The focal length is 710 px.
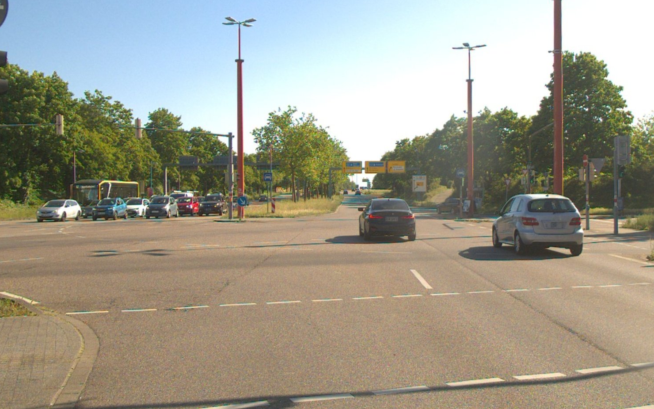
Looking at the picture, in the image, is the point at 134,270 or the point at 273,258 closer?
the point at 134,270

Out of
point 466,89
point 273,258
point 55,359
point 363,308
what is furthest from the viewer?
point 466,89

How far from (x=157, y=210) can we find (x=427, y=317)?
43.3 metres

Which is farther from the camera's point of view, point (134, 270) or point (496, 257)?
point (496, 257)

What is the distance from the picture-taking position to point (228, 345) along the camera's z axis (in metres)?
7.63

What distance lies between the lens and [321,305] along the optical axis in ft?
34.4

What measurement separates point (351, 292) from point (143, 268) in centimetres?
574

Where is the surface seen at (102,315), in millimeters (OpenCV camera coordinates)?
(-2984, 1412, 9619)

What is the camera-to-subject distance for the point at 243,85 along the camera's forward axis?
48.1 meters

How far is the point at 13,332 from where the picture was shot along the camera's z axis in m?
8.54

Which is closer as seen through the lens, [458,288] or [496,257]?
[458,288]

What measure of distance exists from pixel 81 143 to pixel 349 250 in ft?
182

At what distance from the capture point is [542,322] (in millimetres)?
9018

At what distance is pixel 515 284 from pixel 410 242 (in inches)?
426

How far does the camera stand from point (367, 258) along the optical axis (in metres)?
18.0

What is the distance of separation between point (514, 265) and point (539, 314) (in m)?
6.85

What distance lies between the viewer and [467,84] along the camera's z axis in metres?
54.6

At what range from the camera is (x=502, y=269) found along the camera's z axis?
51.1 feet

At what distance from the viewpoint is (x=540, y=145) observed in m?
64.2

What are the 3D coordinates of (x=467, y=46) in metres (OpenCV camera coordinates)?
(10.73, -11.48, 54.04)

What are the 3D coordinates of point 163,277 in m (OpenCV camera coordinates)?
(-3.12, 1.33, 13.79)

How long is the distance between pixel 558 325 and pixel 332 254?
420 inches

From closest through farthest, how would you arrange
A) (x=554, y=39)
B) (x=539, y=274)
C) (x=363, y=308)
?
(x=363, y=308) < (x=539, y=274) < (x=554, y=39)
